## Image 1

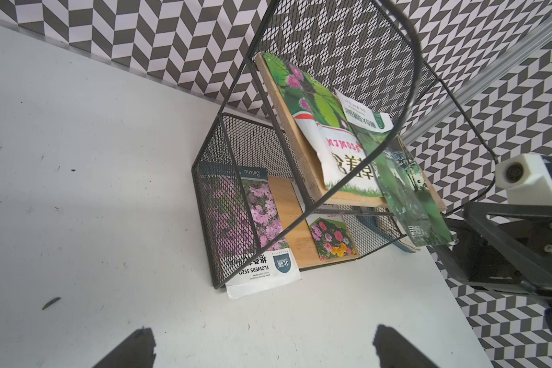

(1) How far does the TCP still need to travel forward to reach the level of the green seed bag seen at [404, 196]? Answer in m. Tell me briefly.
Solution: Around 0.158 m forward.
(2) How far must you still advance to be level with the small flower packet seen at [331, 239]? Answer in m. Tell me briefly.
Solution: The small flower packet seen at [331, 239]: 0.274 m.
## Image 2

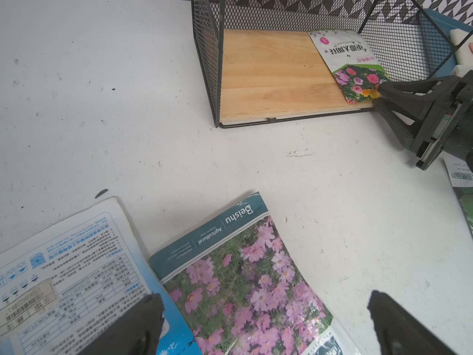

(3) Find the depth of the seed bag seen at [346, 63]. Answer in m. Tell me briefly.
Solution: 0.351 m from the camera.
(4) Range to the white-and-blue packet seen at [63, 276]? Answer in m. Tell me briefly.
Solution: Around 0.164 m.
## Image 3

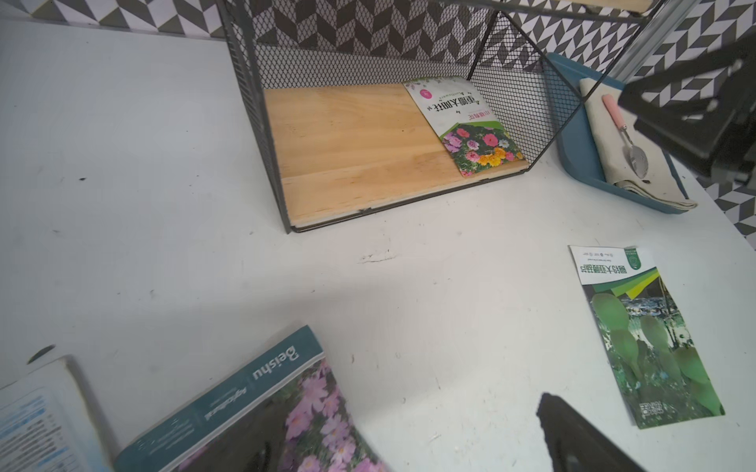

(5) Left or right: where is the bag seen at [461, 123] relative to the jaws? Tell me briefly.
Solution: Right, I think.
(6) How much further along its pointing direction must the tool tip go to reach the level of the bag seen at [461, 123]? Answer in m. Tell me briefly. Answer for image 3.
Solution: About 0.305 m along the axis.
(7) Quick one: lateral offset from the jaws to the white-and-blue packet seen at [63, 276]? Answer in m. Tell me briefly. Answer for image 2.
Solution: For the white-and-blue packet seen at [63, 276]: 0.145 m left.
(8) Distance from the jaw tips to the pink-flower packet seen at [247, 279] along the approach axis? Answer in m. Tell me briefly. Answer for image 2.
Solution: 0.064 m in the pointing direction.
